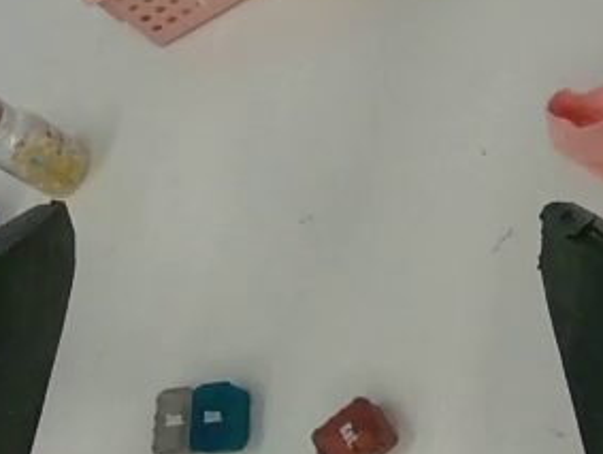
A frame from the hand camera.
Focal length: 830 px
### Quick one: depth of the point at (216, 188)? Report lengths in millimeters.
Roughly 608 mm

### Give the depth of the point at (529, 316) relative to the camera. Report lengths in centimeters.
Roughly 46.2 cm

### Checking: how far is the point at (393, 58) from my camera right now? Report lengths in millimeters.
Roughly 574 mm

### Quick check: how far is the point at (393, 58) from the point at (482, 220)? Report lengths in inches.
Roughly 5.7 in

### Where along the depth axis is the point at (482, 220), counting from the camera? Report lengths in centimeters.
Roughly 49.6 cm

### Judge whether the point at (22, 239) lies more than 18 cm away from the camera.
No

